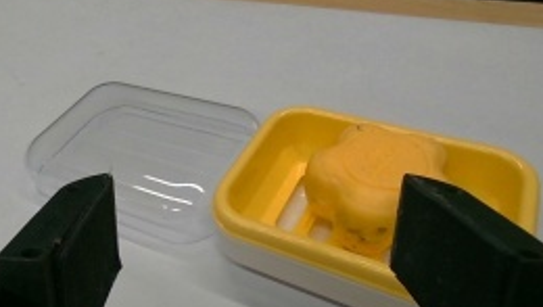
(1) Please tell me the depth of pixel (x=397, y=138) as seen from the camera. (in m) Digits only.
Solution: 0.22
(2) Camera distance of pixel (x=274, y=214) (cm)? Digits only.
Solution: 23
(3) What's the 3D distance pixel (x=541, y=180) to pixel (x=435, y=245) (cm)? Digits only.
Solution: 20
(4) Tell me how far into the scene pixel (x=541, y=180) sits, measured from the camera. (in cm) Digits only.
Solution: 26
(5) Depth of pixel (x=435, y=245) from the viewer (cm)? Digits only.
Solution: 9
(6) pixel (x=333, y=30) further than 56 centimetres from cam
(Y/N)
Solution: N
